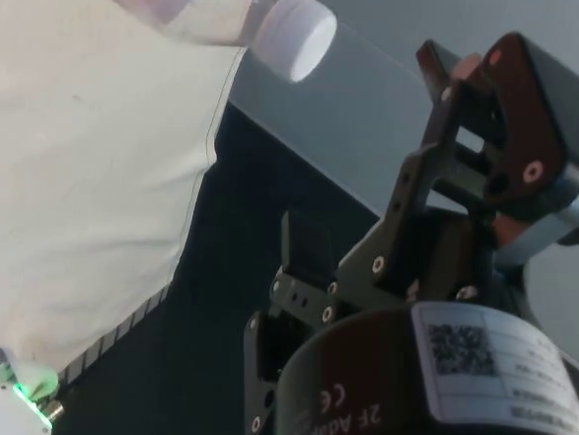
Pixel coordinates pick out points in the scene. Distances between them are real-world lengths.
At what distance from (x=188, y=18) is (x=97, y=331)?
87.1cm

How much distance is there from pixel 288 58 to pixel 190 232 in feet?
3.582

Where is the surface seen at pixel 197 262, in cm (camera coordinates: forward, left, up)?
(127.4, 19.5, -9.6)

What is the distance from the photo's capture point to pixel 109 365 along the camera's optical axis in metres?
1.148

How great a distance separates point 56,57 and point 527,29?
2.774ft

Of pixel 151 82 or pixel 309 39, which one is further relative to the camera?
pixel 151 82

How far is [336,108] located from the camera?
4.475 ft

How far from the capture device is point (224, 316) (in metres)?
1.238

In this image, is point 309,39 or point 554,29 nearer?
point 309,39

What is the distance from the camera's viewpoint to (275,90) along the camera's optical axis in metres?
1.432

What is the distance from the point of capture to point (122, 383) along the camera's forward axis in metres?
1.139

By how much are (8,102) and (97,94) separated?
104 mm

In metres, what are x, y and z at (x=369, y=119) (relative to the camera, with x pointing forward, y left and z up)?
(1.334, -0.178, 0.217)

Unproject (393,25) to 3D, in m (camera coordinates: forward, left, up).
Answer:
(1.179, -0.202, 0.376)

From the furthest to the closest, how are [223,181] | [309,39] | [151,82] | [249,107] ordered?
[249,107], [223,181], [151,82], [309,39]

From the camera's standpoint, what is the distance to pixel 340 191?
1.454 metres

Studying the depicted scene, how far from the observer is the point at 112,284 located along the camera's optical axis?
93.2 cm

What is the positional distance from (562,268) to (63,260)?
3.229 feet

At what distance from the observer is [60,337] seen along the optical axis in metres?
0.895

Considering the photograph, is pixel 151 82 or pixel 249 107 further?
pixel 249 107

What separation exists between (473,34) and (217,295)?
2.341 ft

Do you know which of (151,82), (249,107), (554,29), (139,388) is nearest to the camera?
(151,82)

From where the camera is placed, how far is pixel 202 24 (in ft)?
0.786
